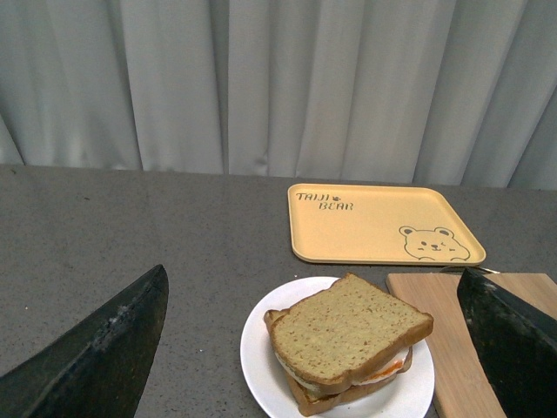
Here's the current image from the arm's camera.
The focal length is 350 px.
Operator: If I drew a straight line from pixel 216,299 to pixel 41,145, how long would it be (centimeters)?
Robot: Best guess: 56.4 cm.
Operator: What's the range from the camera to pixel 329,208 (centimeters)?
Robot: It's about 65.2 cm away.
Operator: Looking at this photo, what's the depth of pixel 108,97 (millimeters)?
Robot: That's 662 mm.
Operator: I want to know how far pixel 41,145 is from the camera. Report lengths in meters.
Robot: I'd say 0.727 m.
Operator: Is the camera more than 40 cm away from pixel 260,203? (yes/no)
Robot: yes
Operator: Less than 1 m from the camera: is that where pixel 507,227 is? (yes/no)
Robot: yes
